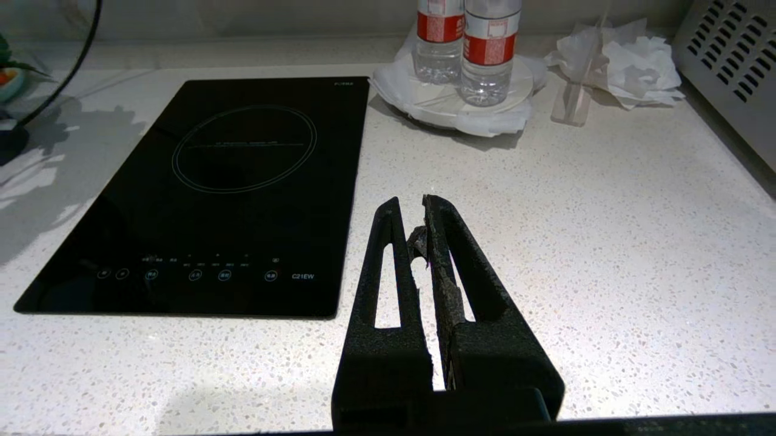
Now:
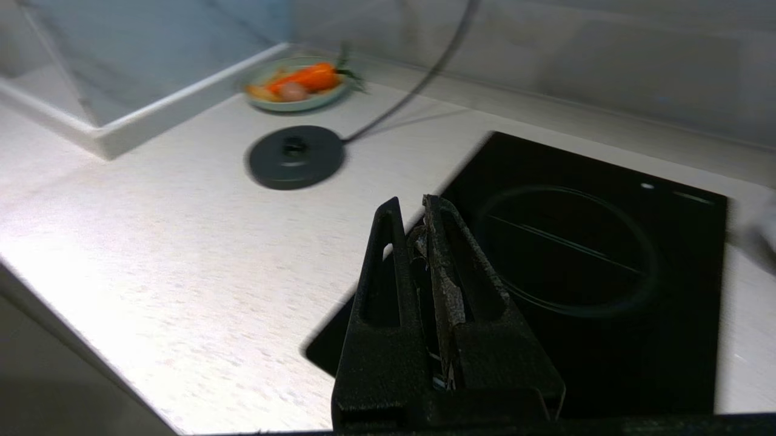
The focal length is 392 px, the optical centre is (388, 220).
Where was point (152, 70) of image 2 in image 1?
out of view
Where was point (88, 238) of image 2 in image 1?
out of view
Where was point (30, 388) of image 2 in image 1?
out of view
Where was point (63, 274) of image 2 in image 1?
out of view
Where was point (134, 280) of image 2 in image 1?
out of view
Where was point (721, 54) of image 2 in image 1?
out of view
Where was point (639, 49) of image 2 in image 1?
out of view
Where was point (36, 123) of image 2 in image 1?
out of view
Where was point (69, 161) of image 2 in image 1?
out of view
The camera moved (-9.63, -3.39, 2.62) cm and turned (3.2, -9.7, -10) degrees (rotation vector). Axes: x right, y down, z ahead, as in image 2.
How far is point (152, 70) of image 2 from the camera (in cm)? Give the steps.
Same point in image 1: out of view, so can't triangulate
Depth by eye ~ 62.5 cm
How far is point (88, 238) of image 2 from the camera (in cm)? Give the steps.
Same point in image 1: out of view, so can't triangulate
Depth by eye ~ 46.7 cm
